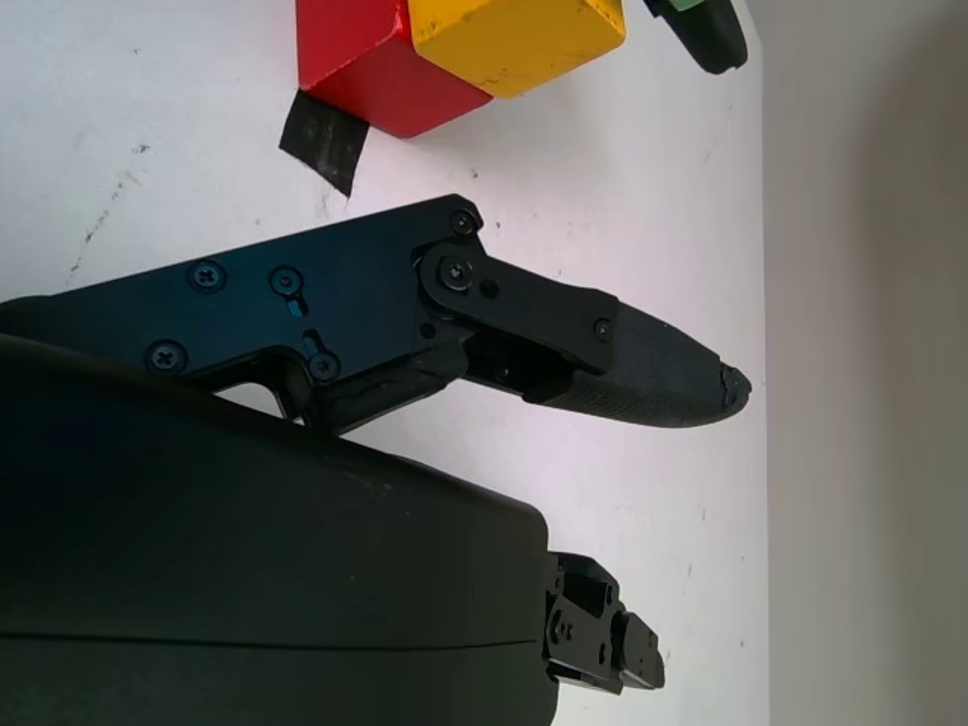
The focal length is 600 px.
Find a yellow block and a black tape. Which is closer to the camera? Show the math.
Yellow block: pixel (515, 40), depth ≈ 17.0 cm
Black tape: pixel (319, 139), depth ≈ 20.0 cm
Depths: 17.0 < 20.0
Answer: yellow block
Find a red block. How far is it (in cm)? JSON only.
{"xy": [354, 61], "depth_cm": 17.9}
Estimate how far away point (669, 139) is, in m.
0.498
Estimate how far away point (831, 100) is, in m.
0.905
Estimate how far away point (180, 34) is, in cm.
16.5
